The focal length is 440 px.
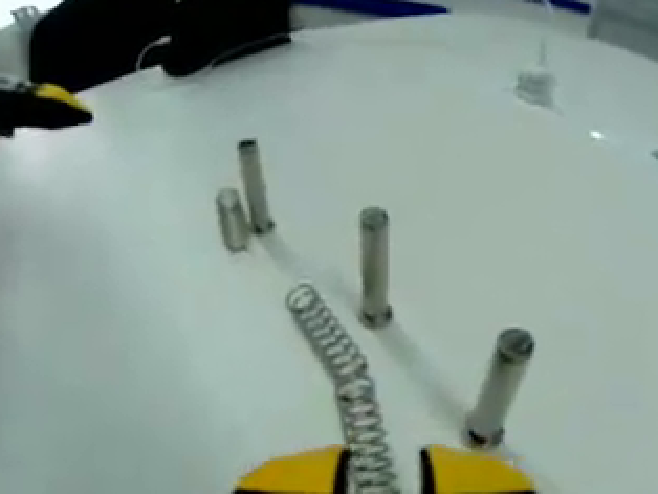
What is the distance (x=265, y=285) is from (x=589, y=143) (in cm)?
32.1

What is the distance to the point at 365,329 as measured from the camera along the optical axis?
0.661 feet

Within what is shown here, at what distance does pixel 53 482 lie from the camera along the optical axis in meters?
0.140

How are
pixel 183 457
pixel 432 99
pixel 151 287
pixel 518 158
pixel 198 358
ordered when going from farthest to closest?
pixel 432 99
pixel 518 158
pixel 151 287
pixel 198 358
pixel 183 457

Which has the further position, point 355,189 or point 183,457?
point 355,189

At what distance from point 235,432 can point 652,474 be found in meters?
0.169

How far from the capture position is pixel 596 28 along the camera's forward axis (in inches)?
58.89

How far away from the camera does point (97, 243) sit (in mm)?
272

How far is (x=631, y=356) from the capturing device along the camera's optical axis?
16.8 centimetres

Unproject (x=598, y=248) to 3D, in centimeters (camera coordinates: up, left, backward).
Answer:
(-0.1, -16.4, -23.3)

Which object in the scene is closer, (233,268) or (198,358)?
(198,358)

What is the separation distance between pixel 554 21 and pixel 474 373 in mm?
2412

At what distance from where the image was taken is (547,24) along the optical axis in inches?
76.39

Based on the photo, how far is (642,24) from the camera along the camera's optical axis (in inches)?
51.65

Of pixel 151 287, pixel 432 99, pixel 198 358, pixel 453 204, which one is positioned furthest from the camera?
pixel 432 99

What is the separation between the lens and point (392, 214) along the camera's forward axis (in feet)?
0.898

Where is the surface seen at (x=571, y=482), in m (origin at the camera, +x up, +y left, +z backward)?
(-0.089, -0.087, -0.129)

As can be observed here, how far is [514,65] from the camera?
0.560m

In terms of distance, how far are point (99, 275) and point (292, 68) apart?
0.425 m

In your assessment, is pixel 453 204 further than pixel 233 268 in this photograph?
Yes

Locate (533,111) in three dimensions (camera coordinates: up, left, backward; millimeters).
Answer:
(144, -212, -411)

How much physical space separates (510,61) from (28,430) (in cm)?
68.8
